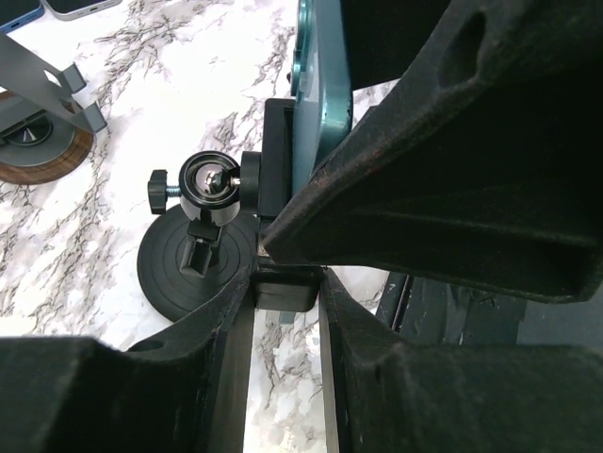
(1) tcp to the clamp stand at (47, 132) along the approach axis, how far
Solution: 7 inches
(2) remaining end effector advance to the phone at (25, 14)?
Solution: 12 inches
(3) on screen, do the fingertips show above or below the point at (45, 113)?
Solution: below
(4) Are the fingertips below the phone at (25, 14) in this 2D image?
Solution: yes
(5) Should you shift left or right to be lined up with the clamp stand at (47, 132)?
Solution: left
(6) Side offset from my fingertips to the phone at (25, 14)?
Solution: left by 10 inches
